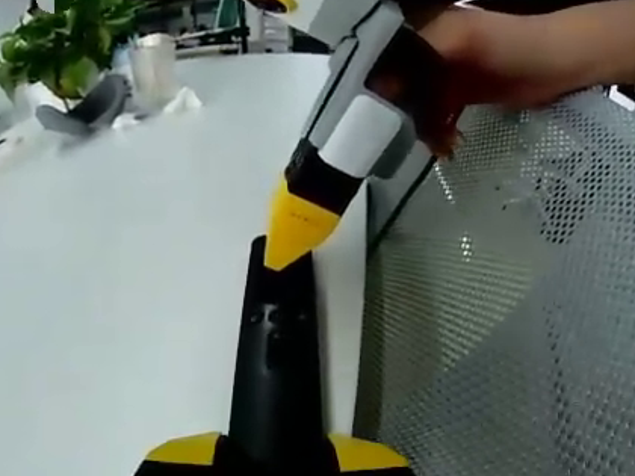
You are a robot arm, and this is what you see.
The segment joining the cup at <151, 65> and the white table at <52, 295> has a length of forty-three centimetres.
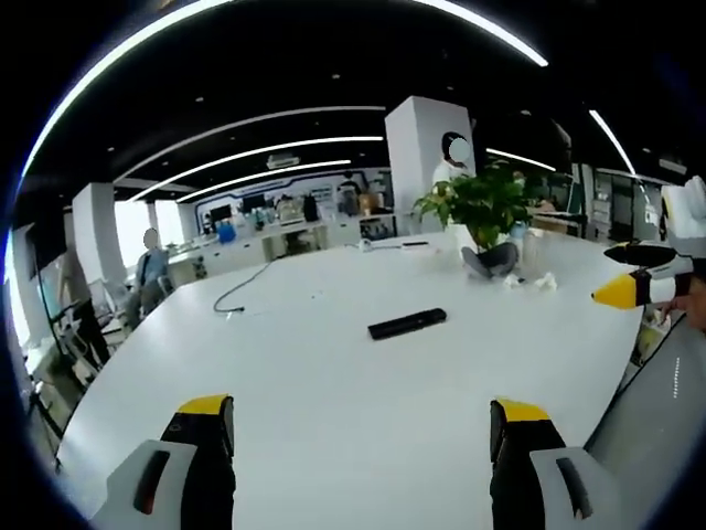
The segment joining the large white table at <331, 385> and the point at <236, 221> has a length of three hundred forty centimetres.
